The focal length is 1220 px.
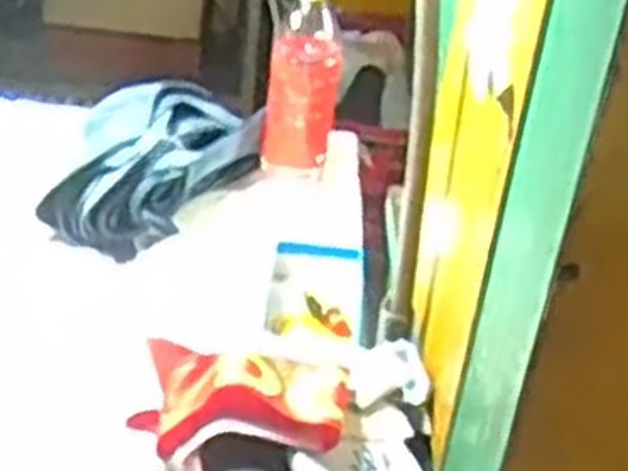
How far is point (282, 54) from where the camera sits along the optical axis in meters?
1.135

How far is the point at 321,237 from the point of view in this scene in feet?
3.620

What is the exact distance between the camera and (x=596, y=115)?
1.665ft

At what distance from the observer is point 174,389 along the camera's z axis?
0.790 metres

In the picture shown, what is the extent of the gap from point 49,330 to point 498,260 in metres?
0.490

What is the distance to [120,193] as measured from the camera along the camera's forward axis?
1036mm

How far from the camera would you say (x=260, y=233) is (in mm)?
1077

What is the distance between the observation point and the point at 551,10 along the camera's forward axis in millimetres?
585

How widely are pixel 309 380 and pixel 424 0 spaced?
0.247 metres

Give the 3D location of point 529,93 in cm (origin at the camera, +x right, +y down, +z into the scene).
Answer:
(10.5, -6.9, 60.7)

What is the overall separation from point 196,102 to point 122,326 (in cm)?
26.8

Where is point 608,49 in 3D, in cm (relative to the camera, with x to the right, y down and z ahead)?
(11.7, -7.3, 49.5)

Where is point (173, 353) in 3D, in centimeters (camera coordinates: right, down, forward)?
(-9.6, 8.1, 82.6)

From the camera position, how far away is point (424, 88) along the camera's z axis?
2.560 feet

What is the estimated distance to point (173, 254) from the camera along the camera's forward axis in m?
1.048
